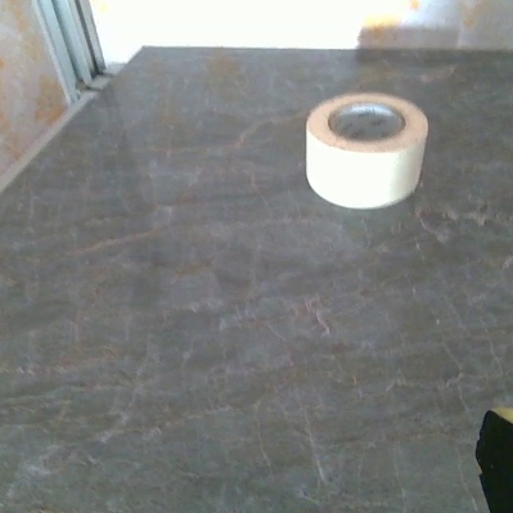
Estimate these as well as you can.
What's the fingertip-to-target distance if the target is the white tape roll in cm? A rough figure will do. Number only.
21

